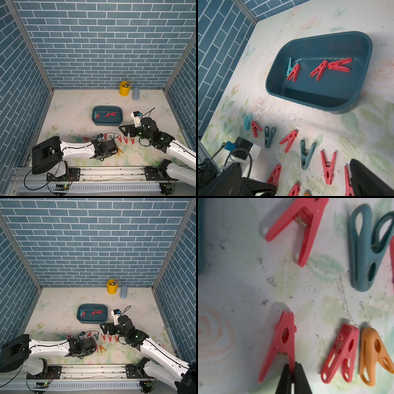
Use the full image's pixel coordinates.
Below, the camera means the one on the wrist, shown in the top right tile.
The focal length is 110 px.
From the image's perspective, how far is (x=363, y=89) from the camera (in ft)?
0.83

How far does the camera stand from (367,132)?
219 millimetres

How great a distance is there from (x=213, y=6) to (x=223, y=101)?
45.1cm

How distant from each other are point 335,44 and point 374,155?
23.4 cm

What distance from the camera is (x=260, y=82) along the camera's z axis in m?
0.46

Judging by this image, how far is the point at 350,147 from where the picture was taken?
223 mm

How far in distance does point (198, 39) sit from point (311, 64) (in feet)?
1.91

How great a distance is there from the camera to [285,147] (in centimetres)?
29.4

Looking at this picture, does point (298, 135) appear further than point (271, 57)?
No

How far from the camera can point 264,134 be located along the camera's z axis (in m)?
0.33

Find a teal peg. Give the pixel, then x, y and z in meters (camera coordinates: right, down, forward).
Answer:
[289,65], at (-0.020, -0.098, 0.369)

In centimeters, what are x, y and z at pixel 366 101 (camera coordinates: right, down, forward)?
(14.6, 0.8, 23.9)

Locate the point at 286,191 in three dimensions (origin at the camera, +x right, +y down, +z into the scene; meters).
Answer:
(-0.021, 0.199, 0.250)

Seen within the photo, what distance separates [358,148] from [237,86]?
1.767 ft

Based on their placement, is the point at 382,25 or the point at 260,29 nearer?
the point at 382,25

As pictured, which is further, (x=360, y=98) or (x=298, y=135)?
(x=298, y=135)

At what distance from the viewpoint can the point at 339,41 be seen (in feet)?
0.88

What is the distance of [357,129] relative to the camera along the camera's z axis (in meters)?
0.23
